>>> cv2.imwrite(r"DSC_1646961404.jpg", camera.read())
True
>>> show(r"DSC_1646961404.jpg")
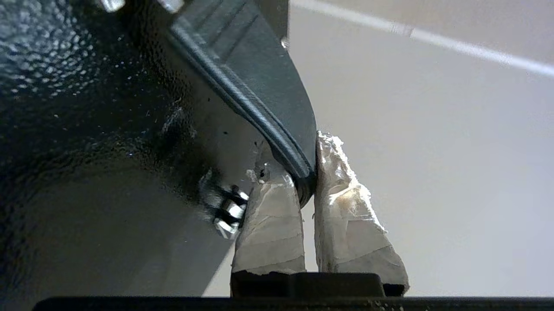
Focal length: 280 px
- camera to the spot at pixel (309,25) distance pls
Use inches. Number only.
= 18.6
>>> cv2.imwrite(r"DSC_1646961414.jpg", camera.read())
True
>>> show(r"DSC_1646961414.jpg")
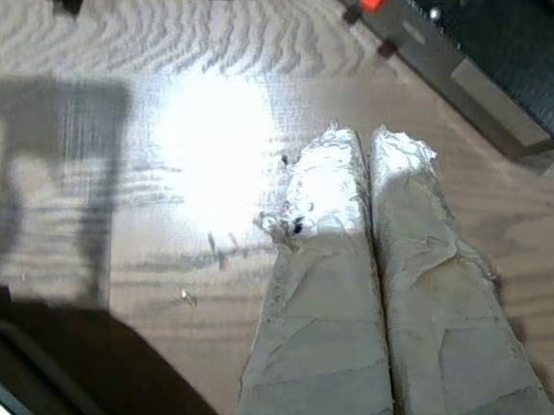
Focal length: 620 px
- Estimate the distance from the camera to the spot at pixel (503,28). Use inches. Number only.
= 17.7
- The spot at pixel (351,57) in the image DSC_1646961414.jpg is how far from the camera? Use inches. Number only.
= 23.7
